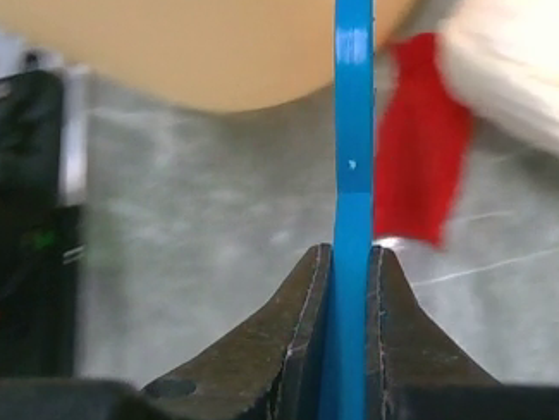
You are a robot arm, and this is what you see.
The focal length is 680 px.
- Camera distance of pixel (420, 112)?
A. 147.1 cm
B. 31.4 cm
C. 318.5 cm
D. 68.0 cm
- B. 31.4 cm
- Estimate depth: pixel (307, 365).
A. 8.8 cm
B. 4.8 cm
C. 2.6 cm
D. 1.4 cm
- A. 8.8 cm
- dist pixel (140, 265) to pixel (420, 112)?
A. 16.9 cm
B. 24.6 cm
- A. 16.9 cm
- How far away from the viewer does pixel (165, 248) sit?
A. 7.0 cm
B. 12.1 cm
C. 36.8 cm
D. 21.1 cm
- C. 36.8 cm
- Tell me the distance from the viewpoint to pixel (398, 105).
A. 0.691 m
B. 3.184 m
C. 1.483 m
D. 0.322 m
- D. 0.322 m
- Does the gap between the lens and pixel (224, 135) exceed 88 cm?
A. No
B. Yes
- A. No
